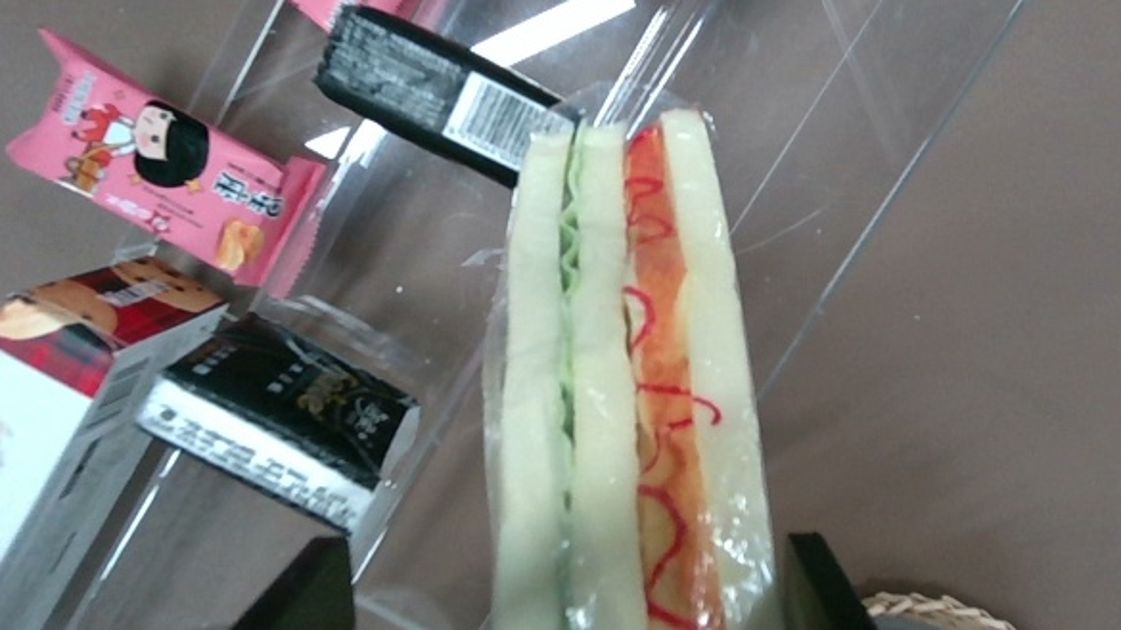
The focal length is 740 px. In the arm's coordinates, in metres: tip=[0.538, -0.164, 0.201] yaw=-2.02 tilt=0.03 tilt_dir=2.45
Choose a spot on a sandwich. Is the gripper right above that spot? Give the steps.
Sandwich: pixel (621, 443)
Spot straight below the gripper: (575, 541)
Offset right in the picture: about 0.010 m
Offset up in the picture: about 0.025 m
Picture right, in the arm's axes = (cos(yaw), sin(yaw)) = (cos(-2.02), sin(-2.02)) = (-0.434, -0.901)
Picture up, in the arm's axes = (-sin(yaw), cos(yaw)) = (0.901, -0.434)
Move = offset right * picture right + offset up * picture up = 0.010 * (-0.434, -0.901) + 0.025 * (0.901, -0.434) = (0.018, -0.020) m
Target = tip + move = (0.538, -0.164) + (0.018, -0.020) = (0.556, -0.184) m
Length of the move = sqrt(0.018^2 + (-0.020)^2) = 0.027 m
Lined up (within 0.02 m)? 0.027 >= 0.02, so no
